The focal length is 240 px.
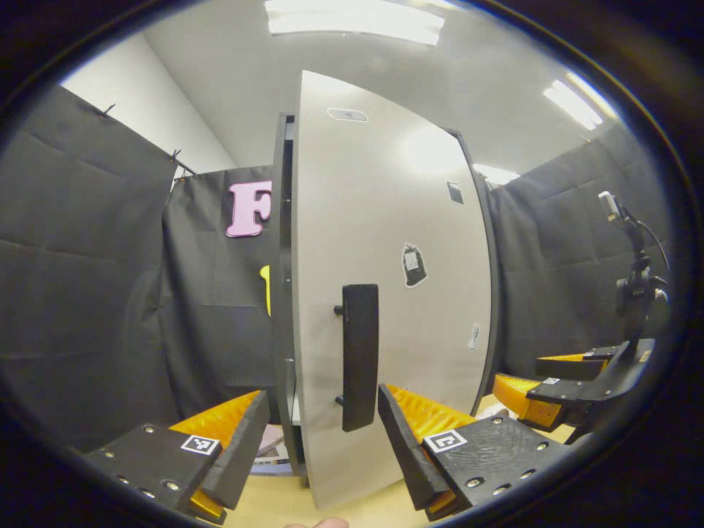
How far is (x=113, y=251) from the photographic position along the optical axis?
1.788 ft

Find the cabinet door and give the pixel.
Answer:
(389, 220)

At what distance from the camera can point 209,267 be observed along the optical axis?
2.938 ft

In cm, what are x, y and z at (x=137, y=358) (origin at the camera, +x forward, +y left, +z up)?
(55.8, 82.4, -43.3)

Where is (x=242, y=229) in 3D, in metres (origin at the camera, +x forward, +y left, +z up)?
(0.997, 0.506, 0.189)

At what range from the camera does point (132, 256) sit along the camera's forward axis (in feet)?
2.136

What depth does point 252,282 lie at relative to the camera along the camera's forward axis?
3.058 feet

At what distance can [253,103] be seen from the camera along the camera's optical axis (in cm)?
159.5

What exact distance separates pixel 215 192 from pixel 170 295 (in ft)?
2.108

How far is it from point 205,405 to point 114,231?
3.106 ft

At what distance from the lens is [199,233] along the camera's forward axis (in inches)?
36.63

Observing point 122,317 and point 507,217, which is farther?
point 507,217

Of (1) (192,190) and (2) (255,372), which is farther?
(1) (192,190)

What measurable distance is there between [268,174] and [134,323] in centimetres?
104.6

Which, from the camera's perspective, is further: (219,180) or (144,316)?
(219,180)

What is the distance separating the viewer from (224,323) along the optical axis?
83.9 cm

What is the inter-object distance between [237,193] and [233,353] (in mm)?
866

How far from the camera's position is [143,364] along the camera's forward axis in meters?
0.577
